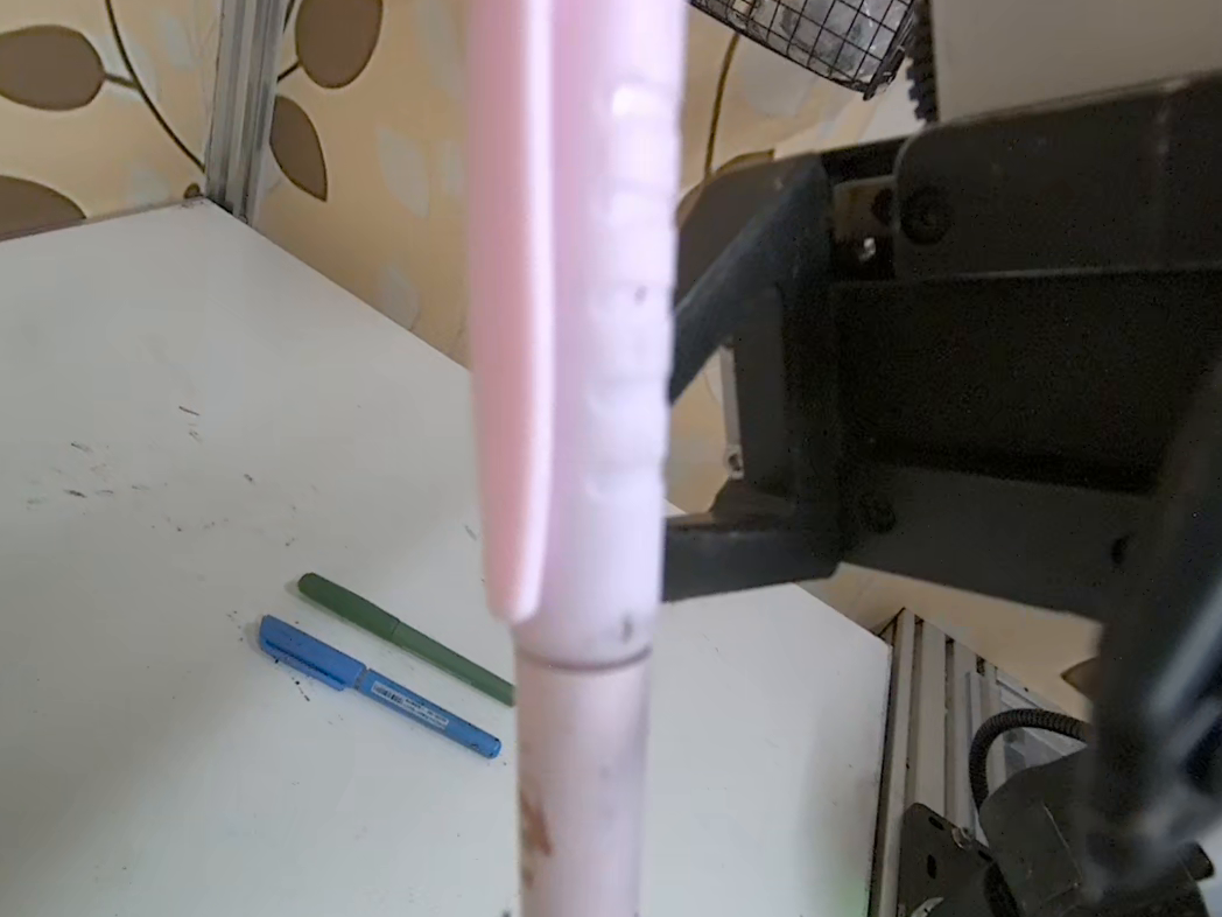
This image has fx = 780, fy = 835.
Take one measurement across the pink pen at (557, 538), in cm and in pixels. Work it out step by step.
Actual span ≈ 1.4 cm
Edge pixels: (484, 536), (663, 541)
Span in pixels = √((663 − 484)² + (541 − 536)²) = 179 px
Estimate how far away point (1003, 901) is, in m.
0.387
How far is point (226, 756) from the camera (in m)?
0.359
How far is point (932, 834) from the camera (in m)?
0.492
